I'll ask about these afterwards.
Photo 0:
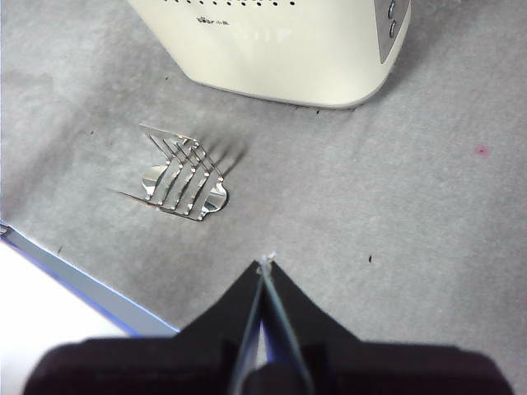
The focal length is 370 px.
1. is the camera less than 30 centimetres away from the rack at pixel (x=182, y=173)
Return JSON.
{"result": false}
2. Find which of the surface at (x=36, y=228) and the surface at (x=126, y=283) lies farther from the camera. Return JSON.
{"result": "surface at (x=36, y=228)"}
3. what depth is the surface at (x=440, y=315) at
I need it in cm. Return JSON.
{"result_cm": 29}
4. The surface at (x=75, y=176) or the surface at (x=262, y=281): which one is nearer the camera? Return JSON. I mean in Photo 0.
{"result": "surface at (x=262, y=281)"}
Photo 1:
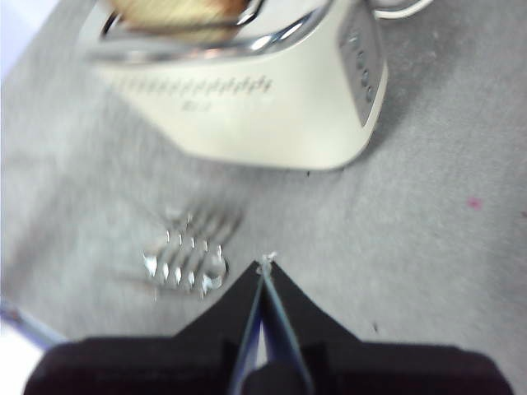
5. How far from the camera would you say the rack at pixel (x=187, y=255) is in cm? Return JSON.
{"result_cm": 41}
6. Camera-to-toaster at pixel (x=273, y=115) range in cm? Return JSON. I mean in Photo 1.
{"result_cm": 30}
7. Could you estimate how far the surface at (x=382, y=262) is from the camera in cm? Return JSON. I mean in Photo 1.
{"result_cm": 33}
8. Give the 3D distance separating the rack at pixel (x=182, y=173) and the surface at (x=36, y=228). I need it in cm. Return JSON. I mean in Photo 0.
{"result_cm": 21}
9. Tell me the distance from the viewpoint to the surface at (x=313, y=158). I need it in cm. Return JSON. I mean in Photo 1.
{"result_cm": 35}
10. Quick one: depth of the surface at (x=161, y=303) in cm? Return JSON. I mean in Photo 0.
{"result_cm": 37}
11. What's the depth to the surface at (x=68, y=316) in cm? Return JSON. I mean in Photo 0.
{"result_cm": 40}
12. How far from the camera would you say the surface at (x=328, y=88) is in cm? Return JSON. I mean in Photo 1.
{"result_cm": 28}
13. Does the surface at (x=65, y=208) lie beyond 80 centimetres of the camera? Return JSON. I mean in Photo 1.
{"result": false}
